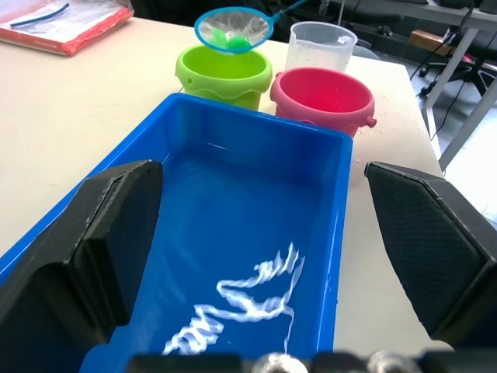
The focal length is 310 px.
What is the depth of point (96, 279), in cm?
6.1
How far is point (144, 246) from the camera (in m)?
0.081
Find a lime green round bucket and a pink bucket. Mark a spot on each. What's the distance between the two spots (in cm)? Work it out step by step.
Lime green round bucket: at (199, 65), depth ~ 37.0 cm
Pink bucket: at (323, 97), depth ~ 37.6 cm
Gap across the image ~ 15.7 cm
Depth gap = 37.6 - 37.0 = 0.6 cm
Distance = sqrt(gap across the image**2 + depth gap**2) = sqrt(15.7**2 + 0.6**2) = 15.7 cm
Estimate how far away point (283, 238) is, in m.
0.266
